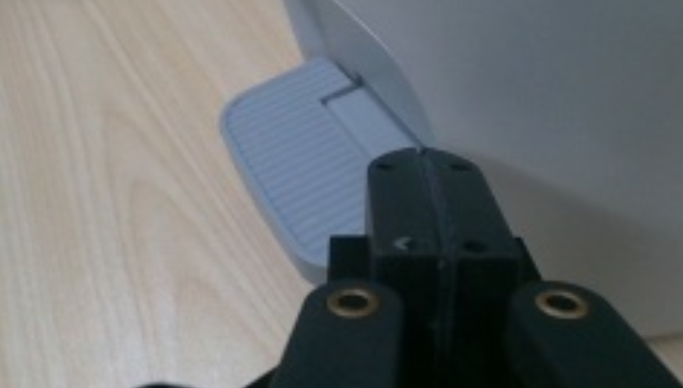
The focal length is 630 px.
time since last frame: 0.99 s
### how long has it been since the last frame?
it's been 0.99 s since the last frame.

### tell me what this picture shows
a black gripper with its fingers together is over a grey ribbed pedal at the base of a pale, smooth object on a light wood-grain surface.

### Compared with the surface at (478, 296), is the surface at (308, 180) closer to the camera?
No

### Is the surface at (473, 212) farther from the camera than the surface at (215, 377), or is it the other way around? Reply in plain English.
Measured from the camera, the farther of the surface at (473, 212) and the surface at (215, 377) is the surface at (215, 377).

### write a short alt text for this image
a closed black gripper reaches over a ribbed grey pedal on a wood-look surface.

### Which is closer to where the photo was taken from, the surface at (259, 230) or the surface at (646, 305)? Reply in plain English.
In the comparison between the surface at (259, 230) and the surface at (646, 305), the closer to the camera is the surface at (646, 305).

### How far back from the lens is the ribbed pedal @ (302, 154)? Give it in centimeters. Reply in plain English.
The ribbed pedal @ (302, 154) is at a depth of 15.6 centimetres.

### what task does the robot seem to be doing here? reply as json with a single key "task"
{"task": "pressing or reaching for the pedal of a white bin-like object"}

